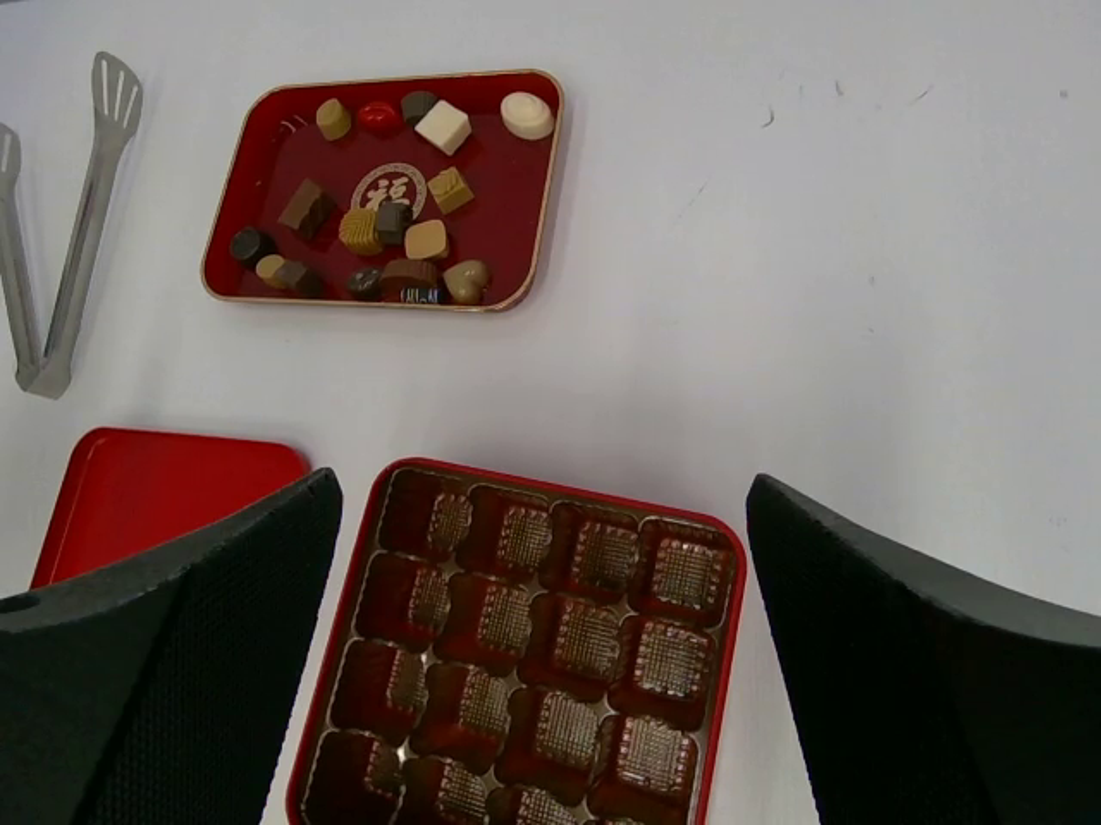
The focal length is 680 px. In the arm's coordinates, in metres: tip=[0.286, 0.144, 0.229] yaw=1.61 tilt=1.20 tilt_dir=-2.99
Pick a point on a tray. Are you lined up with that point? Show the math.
Tray: at (525, 669)
Where the gripper would land if lowered vertically: (660, 570)
Error right in the picture ≈ -0.069 m
Error up in the picture ≈ -0.048 m
Picture right, in the arm's axes = (cos(yaw), sin(yaw)) = (cos(1.61), sin(1.61)) = (-0.039, 0.999)
Picture up, in the arm's axes = (-sin(yaw), cos(yaw)) = (-0.999, -0.039)
Move = error right * picture right + error up * picture up = -0.069 * (-0.039, 0.999) + (-0.048) * (-0.999, -0.039) = (0.051, -0.067) m
Goal = tip + move = (0.286, 0.144) + (0.051, -0.067) = (0.337, 0.077) m
Distance to move = sqrt(0.051^2 + (-0.067)^2) = 0.084 m
Lined up (within 0.02 m)? 0.084 >= 0.02, so no
